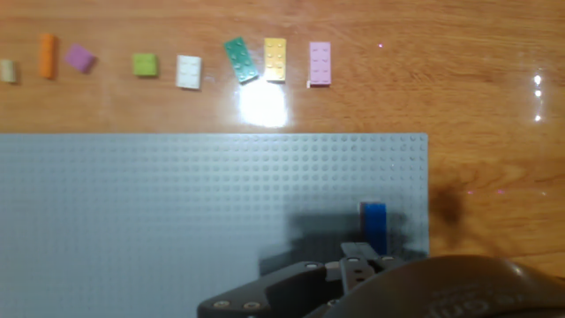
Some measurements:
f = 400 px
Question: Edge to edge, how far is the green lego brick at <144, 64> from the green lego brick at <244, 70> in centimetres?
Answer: 5.3

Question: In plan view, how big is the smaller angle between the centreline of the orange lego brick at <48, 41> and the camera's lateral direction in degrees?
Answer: 90

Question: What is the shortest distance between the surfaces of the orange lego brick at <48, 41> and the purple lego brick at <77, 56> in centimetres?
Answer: 1.1

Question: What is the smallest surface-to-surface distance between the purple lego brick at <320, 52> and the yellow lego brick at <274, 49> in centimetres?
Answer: 1.9

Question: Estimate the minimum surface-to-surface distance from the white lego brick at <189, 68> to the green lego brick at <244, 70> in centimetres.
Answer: 2.1

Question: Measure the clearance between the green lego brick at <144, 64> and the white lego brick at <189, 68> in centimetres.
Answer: 1.6

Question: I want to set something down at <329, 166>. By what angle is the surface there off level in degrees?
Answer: 0

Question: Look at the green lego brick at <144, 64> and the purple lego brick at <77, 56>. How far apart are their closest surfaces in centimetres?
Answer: 2.9

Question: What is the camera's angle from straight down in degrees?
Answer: 2

